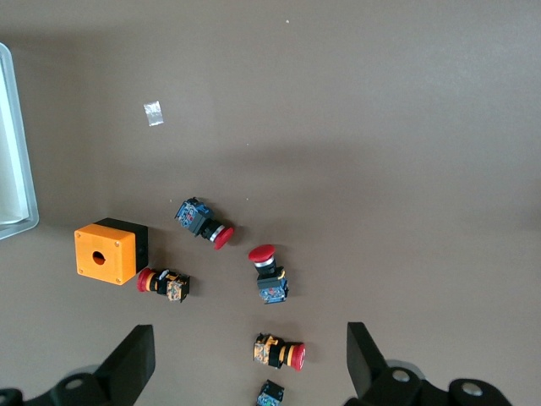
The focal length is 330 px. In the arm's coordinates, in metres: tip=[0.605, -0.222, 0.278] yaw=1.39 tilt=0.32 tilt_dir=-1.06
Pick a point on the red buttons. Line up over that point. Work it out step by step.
Red buttons: pixel (220, 235)
Where the gripper would land: (319, 192)
Gap right in the picture ~ -0.132 m
Gap up in the picture ~ -0.060 m
Picture right, in the arm's axes = (cos(yaw), sin(yaw)) = (cos(1.39), sin(1.39)) = (0.180, 0.984)
Picture up, in the arm's axes = (-sin(yaw), cos(yaw)) = (-0.984, 0.180)
Move = gap right * picture right + gap up * picture up = -0.132 * (0.180, 0.984) + (-0.060) * (-0.984, 0.180) = (0.035, -0.141) m
New position = tip + move = (0.605, -0.222) + (0.035, -0.141) = (0.640, -0.363) m
Distance to move = sqrt(0.035**2 + (-0.141)**2) = 0.145 m
Lined up to begin with (within 0.02 m)? 0.145 >= 0.02, so no
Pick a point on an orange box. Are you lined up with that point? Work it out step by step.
Orange box: pixel (112, 251)
Where the gripper would land: (319, 192)
Gap right in the picture ~ -0.284 m
Gap up in the picture ~ -0.081 m
Picture right, in the arm's axes = (cos(yaw), sin(yaw)) = (cos(1.39), sin(1.39)) = (0.180, 0.984)
Picture up, in the arm's axes = (-sin(yaw), cos(yaw)) = (-0.984, 0.180)
Move = gap right * picture right + gap up * picture up = -0.284 * (0.180, 0.984) + (-0.081) * (-0.984, 0.180) = (0.029, -0.294) m
New position = tip + move = (0.605, -0.222) + (0.029, -0.294) = (0.634, -0.516) m
Distance to move = sqrt(0.029**2 + (-0.294)**2) = 0.295 m
Lined up (within 0.02 m)? 0.295 >= 0.02, so no
